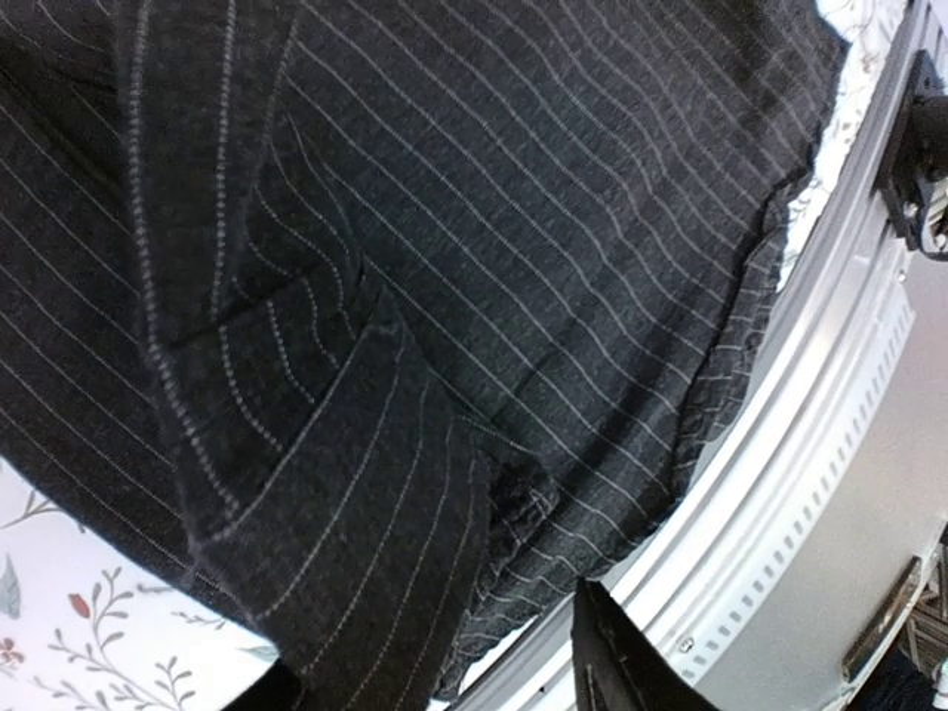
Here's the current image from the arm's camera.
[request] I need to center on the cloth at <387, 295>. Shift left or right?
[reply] left
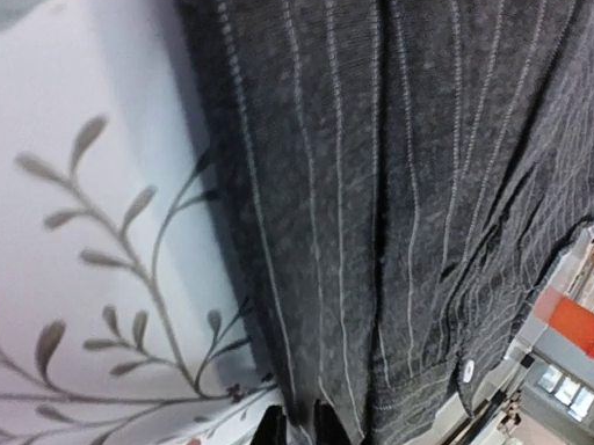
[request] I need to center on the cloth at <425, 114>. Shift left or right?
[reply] right
